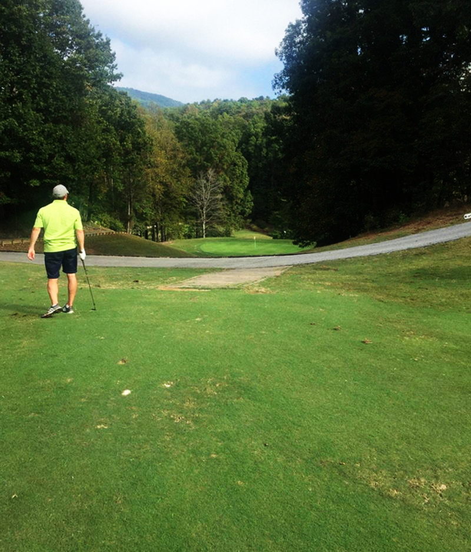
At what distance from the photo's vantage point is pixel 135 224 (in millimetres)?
55250

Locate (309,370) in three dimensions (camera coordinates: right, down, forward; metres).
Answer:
(0.68, 0.86, 3.96)

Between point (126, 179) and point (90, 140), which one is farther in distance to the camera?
point (126, 179)

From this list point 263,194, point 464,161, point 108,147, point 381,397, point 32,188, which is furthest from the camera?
point 263,194

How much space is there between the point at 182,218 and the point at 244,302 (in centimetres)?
5435

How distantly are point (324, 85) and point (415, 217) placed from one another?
1094 cm

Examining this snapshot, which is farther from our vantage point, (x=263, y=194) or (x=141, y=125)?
(x=263, y=194)

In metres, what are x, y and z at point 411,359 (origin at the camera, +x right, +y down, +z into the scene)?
(1.75, 0.83, 4.30)

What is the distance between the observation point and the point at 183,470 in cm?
247

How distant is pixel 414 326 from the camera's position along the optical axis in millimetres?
5555

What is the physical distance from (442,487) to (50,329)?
178 inches

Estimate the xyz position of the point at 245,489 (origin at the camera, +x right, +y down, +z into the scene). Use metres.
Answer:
(0.05, 1.15, 2.32)

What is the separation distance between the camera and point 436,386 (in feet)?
11.9

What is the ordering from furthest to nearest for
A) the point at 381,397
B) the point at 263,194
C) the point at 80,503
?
the point at 263,194
the point at 381,397
the point at 80,503

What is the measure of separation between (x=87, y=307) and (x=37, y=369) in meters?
2.83

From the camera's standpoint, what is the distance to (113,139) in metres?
38.1

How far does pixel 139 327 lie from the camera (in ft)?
17.4

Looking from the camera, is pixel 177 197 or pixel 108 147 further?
pixel 177 197

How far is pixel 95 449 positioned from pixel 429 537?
190cm

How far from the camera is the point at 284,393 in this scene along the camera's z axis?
11.4 feet

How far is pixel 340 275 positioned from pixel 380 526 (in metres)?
8.70

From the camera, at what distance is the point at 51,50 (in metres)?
26.9

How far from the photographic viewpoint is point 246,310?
20.5ft
